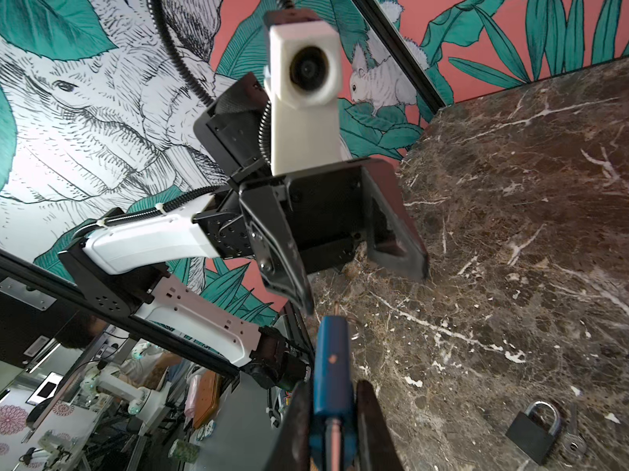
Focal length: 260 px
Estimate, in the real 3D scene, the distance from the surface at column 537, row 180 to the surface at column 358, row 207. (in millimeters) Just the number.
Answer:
376
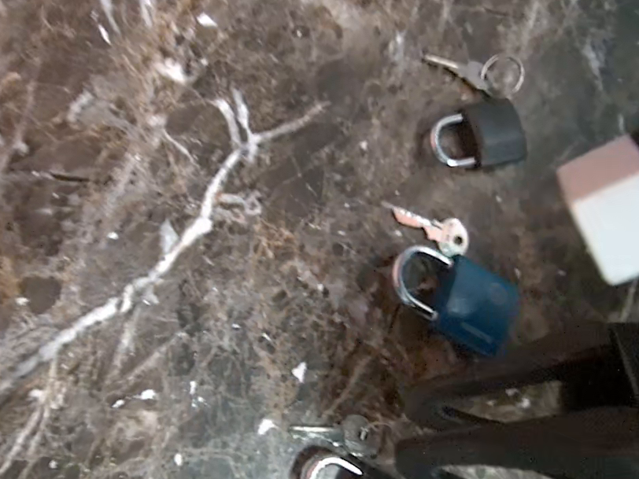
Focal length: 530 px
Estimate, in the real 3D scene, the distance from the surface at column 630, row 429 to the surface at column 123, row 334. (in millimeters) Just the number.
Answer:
180
